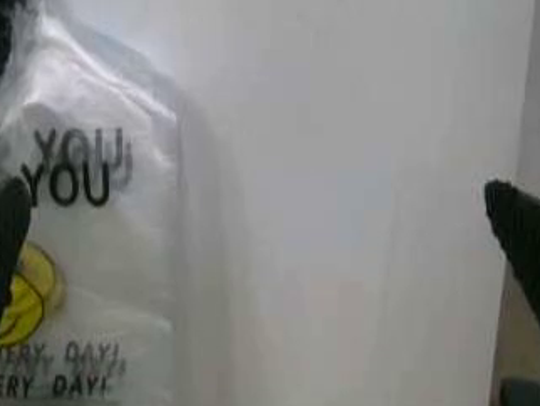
(1) please estimate depth for the point at (129, 316)
In mm, please.
Solution: 476
(2) What's the depth of the point at (101, 145) in this frame, in mm?
Solution: 459
(3) From the camera, how far is the point at (368, 327), in mm?
Solution: 577
(4) Can you tell how far the point at (297, 274) is from the camera, in mm?
Solution: 556
(5) What's the distance from my viewpoint to the point at (54, 44), in mm?
Solution: 455
